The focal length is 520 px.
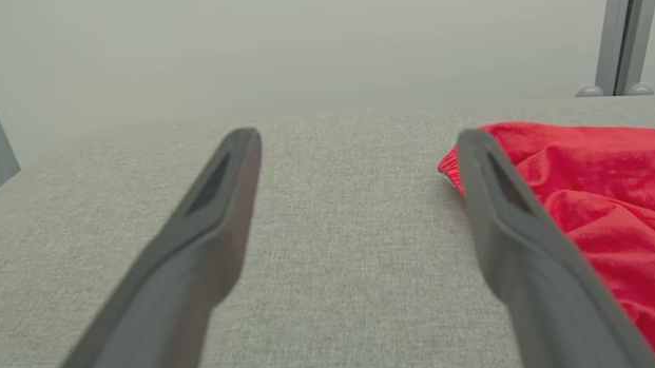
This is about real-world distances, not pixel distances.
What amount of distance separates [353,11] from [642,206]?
0.54 meters

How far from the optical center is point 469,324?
0.25 metres

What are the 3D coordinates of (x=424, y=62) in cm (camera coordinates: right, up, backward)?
(14.4, 17.9, -74.4)

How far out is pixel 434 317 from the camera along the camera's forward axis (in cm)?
26.1

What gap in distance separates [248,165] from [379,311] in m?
0.19

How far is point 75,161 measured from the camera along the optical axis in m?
0.47

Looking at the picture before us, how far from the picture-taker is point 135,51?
31.58 inches

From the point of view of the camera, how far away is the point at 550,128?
1.049ft

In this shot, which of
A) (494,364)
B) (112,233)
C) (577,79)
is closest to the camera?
(494,364)

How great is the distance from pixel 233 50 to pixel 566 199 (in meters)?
0.61

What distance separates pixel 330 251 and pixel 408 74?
506mm

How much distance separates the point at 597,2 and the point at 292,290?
0.61 m

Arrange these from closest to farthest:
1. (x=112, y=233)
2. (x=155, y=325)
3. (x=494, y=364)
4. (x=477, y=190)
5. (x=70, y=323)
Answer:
(x=155, y=325) < (x=477, y=190) < (x=494, y=364) < (x=70, y=323) < (x=112, y=233)

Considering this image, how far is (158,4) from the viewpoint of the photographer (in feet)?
2.47

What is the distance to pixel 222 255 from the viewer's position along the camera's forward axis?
0.274 ft

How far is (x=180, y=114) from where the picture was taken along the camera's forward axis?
33.68 inches

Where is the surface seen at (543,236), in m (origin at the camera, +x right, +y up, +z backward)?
(0.032, -0.008, -0.077)

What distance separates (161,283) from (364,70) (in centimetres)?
71.9

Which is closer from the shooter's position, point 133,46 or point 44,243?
point 44,243

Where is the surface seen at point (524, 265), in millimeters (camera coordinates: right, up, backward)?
(29, -12, -76)

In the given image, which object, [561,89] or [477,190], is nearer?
[477,190]

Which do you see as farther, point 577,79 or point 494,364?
point 577,79

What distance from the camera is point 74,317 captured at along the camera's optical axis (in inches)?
11.81
